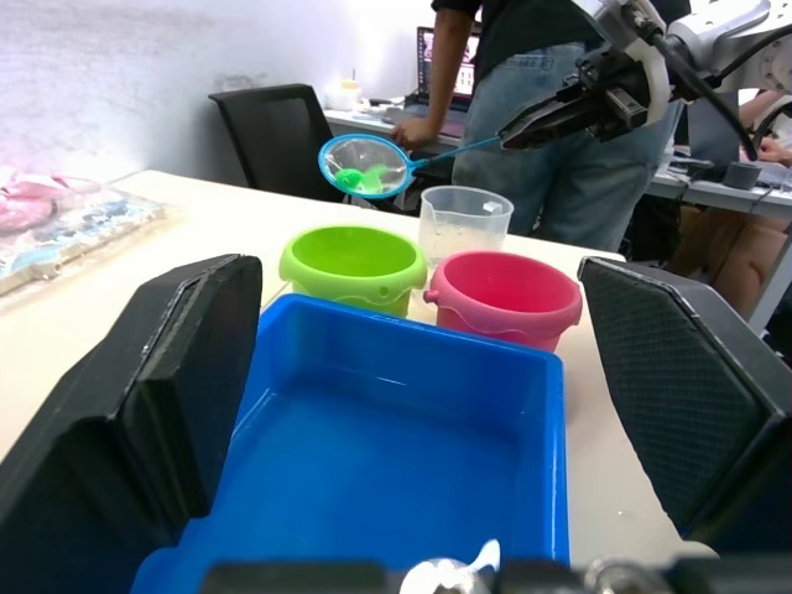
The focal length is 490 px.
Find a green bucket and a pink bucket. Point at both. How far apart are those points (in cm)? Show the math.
Green bucket: at (361, 266), depth ~ 43.9 cm
Pink bucket: at (501, 296), depth ~ 42.5 cm
Difference in the image plane ~ 12.5 cm
Depth difference = 43.9 - 42.5 = 1.4 cm
Distance = sqrt(difference in the image plane**2 + depth difference**2) = sqrt(12.5**2 + 1.4**2) = 12.6 cm
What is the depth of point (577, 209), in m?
0.961
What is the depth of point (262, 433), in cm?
31.5
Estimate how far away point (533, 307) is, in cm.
40.9
